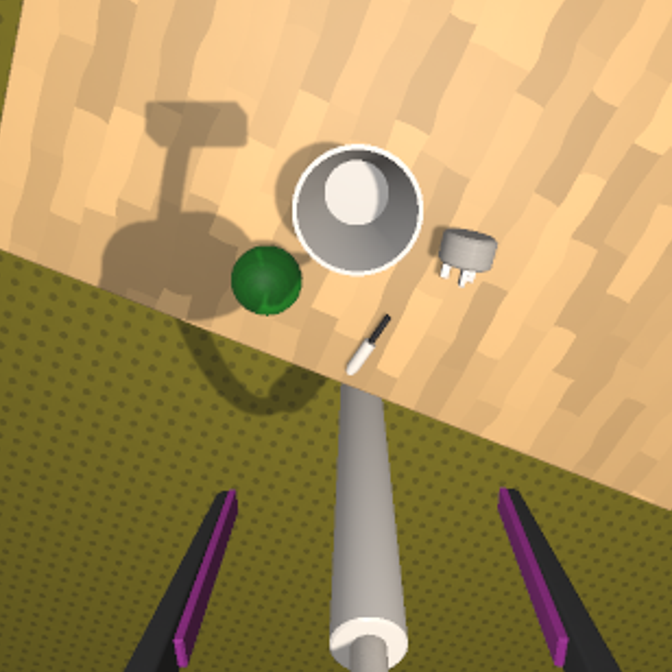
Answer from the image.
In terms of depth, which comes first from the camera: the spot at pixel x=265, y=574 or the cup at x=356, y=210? the cup at x=356, y=210
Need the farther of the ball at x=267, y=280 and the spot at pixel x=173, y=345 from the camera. the spot at pixel x=173, y=345
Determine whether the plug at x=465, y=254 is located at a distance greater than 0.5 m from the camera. no
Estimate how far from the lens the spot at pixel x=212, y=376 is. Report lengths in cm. 153.1 cm
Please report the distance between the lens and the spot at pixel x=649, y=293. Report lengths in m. 0.405 m
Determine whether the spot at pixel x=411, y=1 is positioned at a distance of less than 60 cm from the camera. yes
